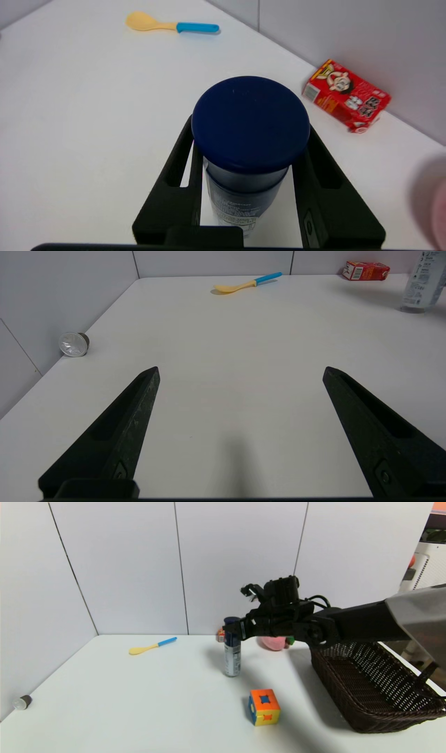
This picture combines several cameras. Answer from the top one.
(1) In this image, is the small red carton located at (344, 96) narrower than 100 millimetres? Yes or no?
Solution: yes
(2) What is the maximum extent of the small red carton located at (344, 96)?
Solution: 96 millimetres
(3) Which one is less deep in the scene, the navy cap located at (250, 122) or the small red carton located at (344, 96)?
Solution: the navy cap
